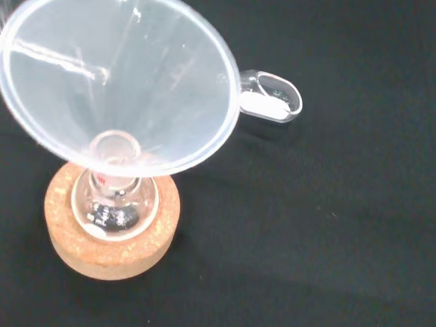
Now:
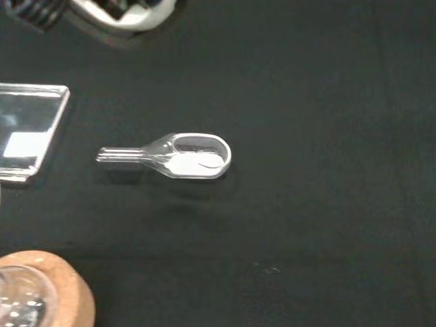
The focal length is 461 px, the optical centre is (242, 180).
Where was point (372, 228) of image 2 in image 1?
[411, 198]
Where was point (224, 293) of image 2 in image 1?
[291, 227]
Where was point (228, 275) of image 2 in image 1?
[294, 212]
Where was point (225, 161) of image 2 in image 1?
[294, 108]
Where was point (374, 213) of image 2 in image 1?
[413, 185]
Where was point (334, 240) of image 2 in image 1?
[381, 201]
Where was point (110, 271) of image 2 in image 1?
[187, 187]
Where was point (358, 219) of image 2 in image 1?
[401, 188]
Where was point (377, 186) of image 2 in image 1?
[416, 163]
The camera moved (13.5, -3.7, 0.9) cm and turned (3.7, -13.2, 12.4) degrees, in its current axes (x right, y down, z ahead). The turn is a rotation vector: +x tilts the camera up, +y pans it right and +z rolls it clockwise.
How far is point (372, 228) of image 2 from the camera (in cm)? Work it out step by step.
Match in image 1: (411, 198)
Lens distortion: small
Without the rotation = (411, 198) rotated by (-3.7, 13.2, -12.4) degrees = (548, 178)
Parallax in x = 548 − 372 = 176 px
Pixels from centre = 548 − 242 = 306 px
Depth = (focal length × move right − pixels from centre × move ahead) / parallax = (461 × 13.5 − 306 × 0.9) / 176 = (6223.5 − 275.4) / 176 = 5948.1 / 176 = 33.8 cm
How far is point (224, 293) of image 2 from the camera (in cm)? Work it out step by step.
Match in image 1: (291, 227)
Lens distortion: small
Without the rotation = (291, 227) rotated by (-3.7, 13.2, -12.4) degrees = (416, 236)
Parallax in x = 416 − 224 = 192 px
Pixels from centre = 416 − 242 = 174 px
Depth = (focal length × move right − pixels from centre × move ahead) / parallax = (461 × 13.5 − 174 × 0.9) / 192 = (6223.5 − 156.6) / 192 = 6066.9 / 192 = 31.6 cm
